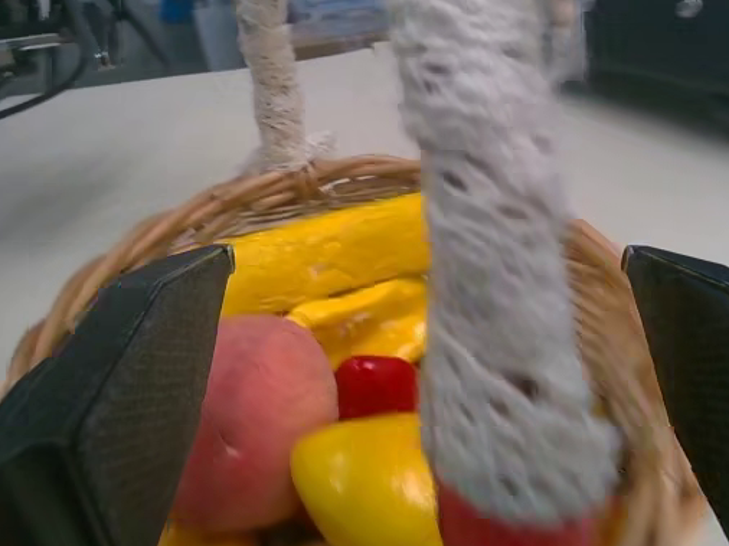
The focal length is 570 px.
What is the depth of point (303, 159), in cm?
23.9
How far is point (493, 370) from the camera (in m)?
0.074
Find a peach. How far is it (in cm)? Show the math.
Location: (271, 391)
Edges: (238, 529), (290, 321)
Span in the image = √((290 − 238)² + (529 − 321)²) = 214 px
Real span ≈ 5.9 cm
Distance = focal length × real span / span in the image = 570 × 5.9 / 214 = 15.7 cm
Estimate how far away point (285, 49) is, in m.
0.212
